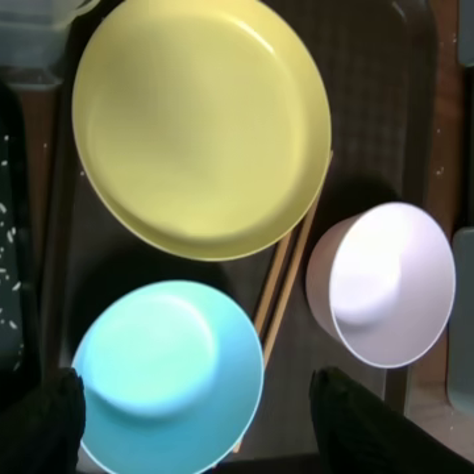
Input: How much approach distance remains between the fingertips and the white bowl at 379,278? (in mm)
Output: 239 mm
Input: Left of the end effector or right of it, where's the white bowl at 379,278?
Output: right
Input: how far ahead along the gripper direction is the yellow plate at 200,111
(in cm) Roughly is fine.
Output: 24 cm
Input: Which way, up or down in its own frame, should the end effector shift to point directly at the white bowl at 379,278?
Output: down
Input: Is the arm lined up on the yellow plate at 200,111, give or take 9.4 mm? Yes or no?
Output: no
